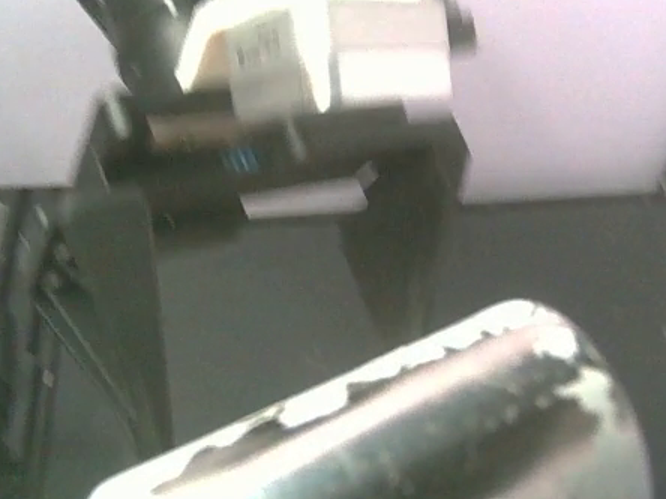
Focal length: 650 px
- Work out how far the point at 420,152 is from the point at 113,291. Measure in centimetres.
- About 10.3 centimetres.
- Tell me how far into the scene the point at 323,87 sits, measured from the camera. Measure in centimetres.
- About 13.9 centimetres.
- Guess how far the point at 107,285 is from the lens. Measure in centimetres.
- About 16.7 centimetres.
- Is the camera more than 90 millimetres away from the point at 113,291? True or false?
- True.
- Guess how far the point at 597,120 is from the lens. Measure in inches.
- About 29.1 inches.
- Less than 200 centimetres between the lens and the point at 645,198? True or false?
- True.
